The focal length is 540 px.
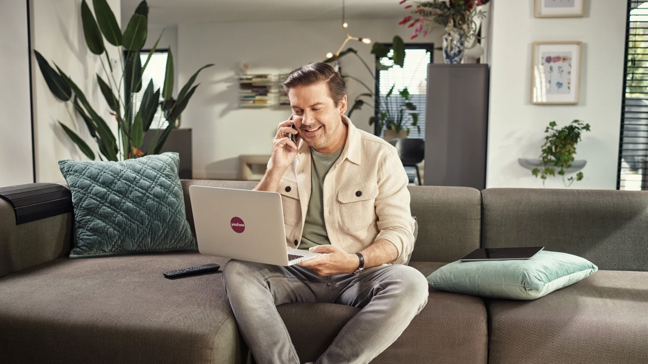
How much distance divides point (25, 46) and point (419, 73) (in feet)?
18.4

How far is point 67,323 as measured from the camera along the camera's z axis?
5.03ft

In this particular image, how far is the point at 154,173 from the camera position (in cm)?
230

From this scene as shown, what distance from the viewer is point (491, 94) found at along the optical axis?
3.80 metres

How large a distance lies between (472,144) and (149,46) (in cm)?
660

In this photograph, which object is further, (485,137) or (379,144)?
(485,137)

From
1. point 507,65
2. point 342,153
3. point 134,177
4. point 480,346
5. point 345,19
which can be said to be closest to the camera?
point 480,346

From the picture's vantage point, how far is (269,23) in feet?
26.8

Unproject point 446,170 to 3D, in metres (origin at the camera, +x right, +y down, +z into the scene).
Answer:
(0.89, -0.08, 3.91)

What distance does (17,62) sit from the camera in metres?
3.39

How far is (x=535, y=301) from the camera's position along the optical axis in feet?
5.64

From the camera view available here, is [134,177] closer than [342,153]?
No

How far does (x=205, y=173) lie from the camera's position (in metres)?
8.60

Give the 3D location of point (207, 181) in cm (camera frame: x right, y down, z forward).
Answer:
(-57, 0, 262)

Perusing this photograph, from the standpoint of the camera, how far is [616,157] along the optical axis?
370 cm

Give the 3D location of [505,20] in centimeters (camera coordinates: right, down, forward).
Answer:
(125, -112, 373)

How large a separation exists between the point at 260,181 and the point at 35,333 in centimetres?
86

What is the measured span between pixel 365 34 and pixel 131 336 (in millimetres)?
7001

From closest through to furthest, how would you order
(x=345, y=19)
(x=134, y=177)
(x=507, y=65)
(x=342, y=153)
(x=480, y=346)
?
(x=480, y=346), (x=342, y=153), (x=134, y=177), (x=507, y=65), (x=345, y=19)

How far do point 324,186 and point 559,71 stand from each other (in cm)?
256

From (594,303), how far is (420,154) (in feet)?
13.2

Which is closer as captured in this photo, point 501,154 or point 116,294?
point 116,294

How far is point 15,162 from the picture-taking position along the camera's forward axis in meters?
3.42
